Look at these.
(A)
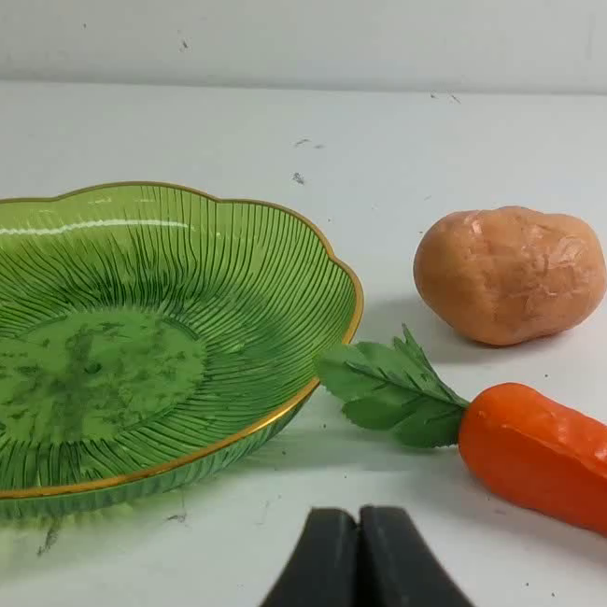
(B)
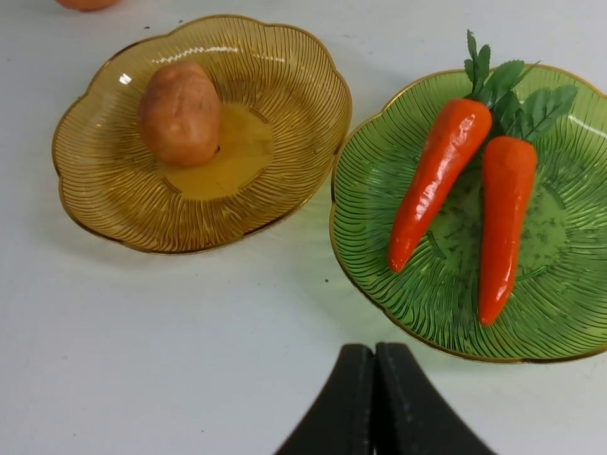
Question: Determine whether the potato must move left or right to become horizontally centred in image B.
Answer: Right.

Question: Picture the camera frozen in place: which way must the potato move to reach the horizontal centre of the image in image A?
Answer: Left.

